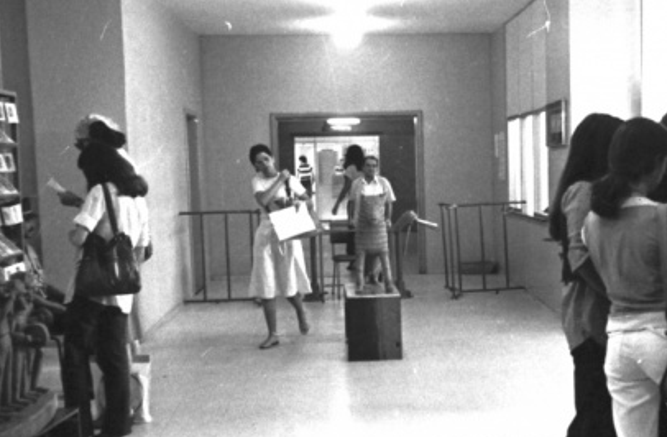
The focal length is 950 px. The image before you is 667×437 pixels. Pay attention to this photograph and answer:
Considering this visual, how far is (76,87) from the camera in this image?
24.3 feet

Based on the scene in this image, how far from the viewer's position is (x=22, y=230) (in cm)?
557

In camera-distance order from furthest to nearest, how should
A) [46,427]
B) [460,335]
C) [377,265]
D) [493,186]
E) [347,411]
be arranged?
[493,186] > [377,265] > [460,335] > [347,411] > [46,427]

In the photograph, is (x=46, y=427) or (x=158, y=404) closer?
(x=46, y=427)

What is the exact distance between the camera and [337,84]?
11.6 meters

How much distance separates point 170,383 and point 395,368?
1.40 m

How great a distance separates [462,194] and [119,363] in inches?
305

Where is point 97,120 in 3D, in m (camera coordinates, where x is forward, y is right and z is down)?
(4.45, -1.07, -0.44)

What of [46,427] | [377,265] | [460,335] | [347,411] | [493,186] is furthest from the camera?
[493,186]

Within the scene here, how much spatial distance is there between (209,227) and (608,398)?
29.6 ft

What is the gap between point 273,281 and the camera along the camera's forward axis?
686 cm

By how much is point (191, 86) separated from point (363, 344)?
209 inches

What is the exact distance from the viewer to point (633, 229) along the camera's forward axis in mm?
2448

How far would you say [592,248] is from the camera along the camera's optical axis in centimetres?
255

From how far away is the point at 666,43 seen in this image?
751cm

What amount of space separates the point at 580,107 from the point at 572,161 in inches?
198

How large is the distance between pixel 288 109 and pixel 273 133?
347 millimetres

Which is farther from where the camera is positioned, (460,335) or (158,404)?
(460,335)

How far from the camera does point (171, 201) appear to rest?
9015mm

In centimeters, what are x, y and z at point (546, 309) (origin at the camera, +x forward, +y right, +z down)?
(830, 189, 81)

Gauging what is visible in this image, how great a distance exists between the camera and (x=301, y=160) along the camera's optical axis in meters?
12.0

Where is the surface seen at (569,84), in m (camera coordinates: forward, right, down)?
(7.66, 1.92, -1.09)
